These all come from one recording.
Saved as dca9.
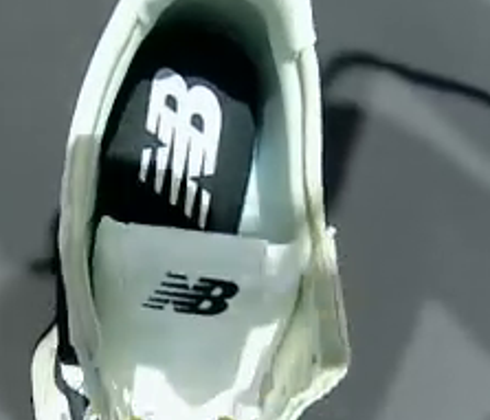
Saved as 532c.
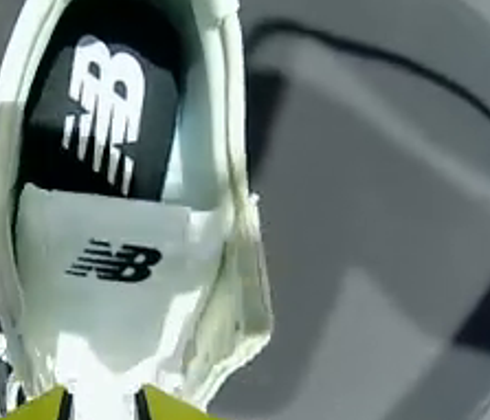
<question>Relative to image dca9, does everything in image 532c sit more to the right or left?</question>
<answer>Left</answer>
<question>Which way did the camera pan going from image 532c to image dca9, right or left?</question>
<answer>Left</answer>
